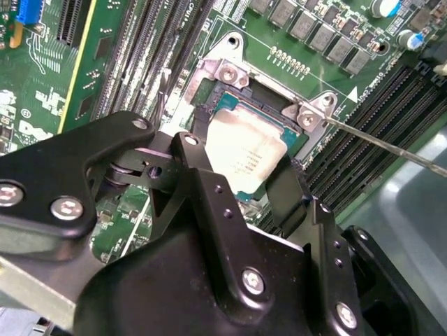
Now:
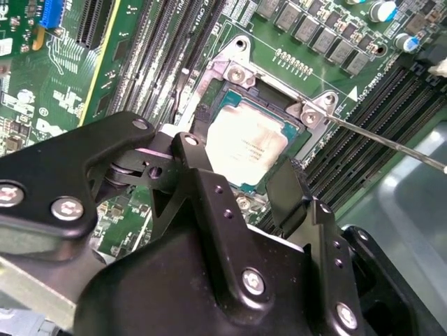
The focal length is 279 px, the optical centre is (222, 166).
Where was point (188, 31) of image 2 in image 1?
[176, 28]
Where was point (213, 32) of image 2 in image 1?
[203, 28]
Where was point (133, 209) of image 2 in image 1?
[123, 215]
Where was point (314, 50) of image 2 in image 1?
[311, 48]
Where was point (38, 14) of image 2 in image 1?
[14, 8]
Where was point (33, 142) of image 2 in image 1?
[16, 145]
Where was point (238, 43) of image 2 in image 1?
[230, 40]
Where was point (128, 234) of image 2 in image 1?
[119, 241]
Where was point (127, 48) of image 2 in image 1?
[111, 46]
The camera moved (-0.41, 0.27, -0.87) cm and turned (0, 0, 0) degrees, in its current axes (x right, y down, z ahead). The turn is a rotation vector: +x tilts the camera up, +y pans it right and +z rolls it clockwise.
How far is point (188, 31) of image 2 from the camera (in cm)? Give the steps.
In image 1: (176, 28)
Lens distortion: small
Without the rotation = (176, 28) rotated by (0, 0, 0) degrees = (176, 28)
Disparity in x = 176 - 188 = -12 px
Pixels from centre = 176 - 222 = -46 px
Depth = (focal length × move right - pixels from centre × move ahead) / disparity = (279 × (-0.41) - (-46) × (-0.87)) / (-12) = (-114.39 - 40.02) / (-12) = -154.41 / (-12) = 12.9 cm
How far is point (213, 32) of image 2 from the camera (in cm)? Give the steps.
In image 1: (203, 28)
Lens distortion: small
Without the rotation = (203, 28) rotated by (0, 0, 0) degrees = (203, 28)
Disparity in x = 203 - 213 = -10 px
Pixels from centre = 203 - 222 = -19 px
Depth = (focal length × move right - pixels from centre × move ahead) / disparity = (279 × (-0.41) - (-19) × (-0.87)) / (-10) = (-114.39 - 16.53) / (-10) = -130.92 / (-10) = 13.1 cm
